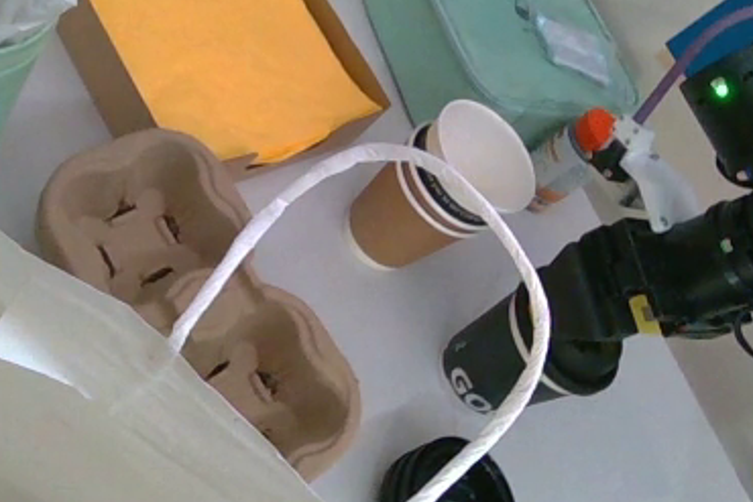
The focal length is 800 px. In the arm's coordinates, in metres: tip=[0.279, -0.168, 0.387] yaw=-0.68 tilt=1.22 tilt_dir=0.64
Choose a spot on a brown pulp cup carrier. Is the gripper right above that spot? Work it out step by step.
Brown pulp cup carrier: at (143, 212)
Spot straight below the gripper: below the image
Gap right in the image ≈ 0.060 m
Gap up in the image ≈ 0.243 m
Image right, in the arm's axes = (cos(yaw), sin(yaw)) = (cos(-0.68), sin(-0.68)) = (0.778, -0.629)
Image up, in the arm's axes = (-sin(yaw), cos(yaw)) = (0.629, 0.778)
Move = gap right · image right + gap up · image up = 0.060 · (0.778, -0.629) + 0.243 · (0.629, 0.778) = (0.200, 0.151) m
Target = tip + move = (0.279, -0.168) + (0.200, 0.151) = (0.479, -0.017) m
Distance to move = √(0.200² + 0.151²) = 0.251 m
Lined up (within 0.02 m)? 0.251 ≥ 0.02, so no
